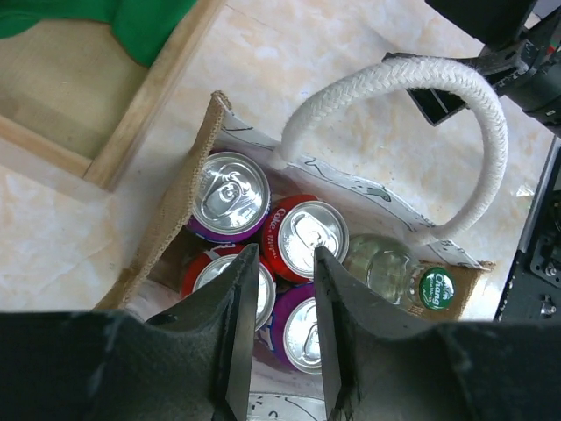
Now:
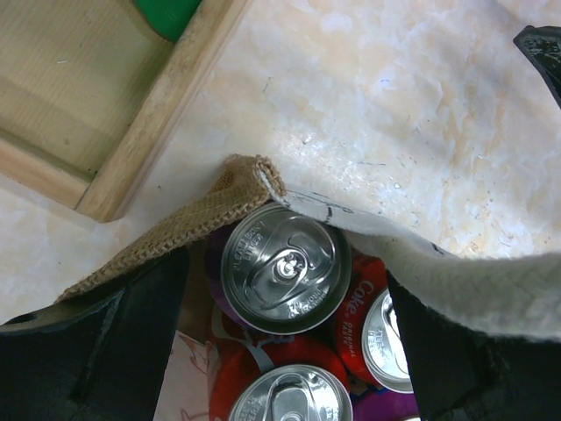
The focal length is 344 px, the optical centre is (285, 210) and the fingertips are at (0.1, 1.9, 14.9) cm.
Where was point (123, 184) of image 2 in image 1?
[116, 161]
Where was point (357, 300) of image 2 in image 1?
[275, 220]
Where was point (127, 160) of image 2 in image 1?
[118, 144]
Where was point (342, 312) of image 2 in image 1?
[266, 230]
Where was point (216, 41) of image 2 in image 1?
[178, 66]
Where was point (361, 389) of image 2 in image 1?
[285, 289]
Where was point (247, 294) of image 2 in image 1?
[204, 210]
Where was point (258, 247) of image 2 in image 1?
[210, 181]
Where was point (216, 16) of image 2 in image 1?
[178, 49]
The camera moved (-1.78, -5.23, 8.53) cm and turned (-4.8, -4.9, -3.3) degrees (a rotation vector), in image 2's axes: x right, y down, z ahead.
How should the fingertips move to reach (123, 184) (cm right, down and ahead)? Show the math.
Match in image 1: (116, 161)
Lens distortion: small
Without the rotation = (116, 161) rotated by (4.8, 4.9, 3.3) degrees = (153, 125)
Disparity in y = 125 - 184 = -59 px
Pixels from centre = 125 - 210 = -85 px
Depth = (focal length * move down - pixels from centre * move ahead) / disparity = (344 * (-5.23) - (-85) * 8.53) / (-59) = (-1799.12 - (-725.05)) / (-59) = -1074.07 / (-59) = 18.2 cm
Right of the camera = (x - centre x) * depth / focal length = (123 - 285) * 18.2 / 344 = -8.6 cm
Down from the camera = (y - centre y) * depth / focal length = (184 - 210) * 18.2 / 344 = -1.4 cm
Offset = (right, down, depth) - fingertips = (-8.6, -1.4, 18.2) - (0.1, 1.9, 14.9) = (-8.7, -3.3, 3.3) cm
Between the fingers? no
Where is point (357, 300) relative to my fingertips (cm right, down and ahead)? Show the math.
Match in image 1: (275, 220)
Lens distortion: small
Without the rotation = (275, 220) rotated by (4.8, 4.9, 3.3) degrees = (305, 191)
Disparity in y = 191 - 300 = -109 px
Pixels from centre = 191 - 210 = -19 px
Depth = (focal length * move down - pixels from centre * move ahead) / disparity = (344 * (-5.23) - (-19) * 8.53) / (-109) = (-1799.12 - (-162.07)) / (-109) = -1637.05 / (-109) = 15.0 cm
Right of the camera = (x - centre x) * depth / focal length = (357 - 285) * 15.0 / 344 = 3.1 cm
Down from the camera = (y - centre y) * depth / focal length = (300 - 210) * 15.0 / 344 = 3.9 cm
Offset = (right, down, depth) - fingertips = (3.1, 3.9, 15.0) - (0.1, 1.9, 14.9) = (3.0, 2.0, 0.1) cm
Between the fingers? maybe
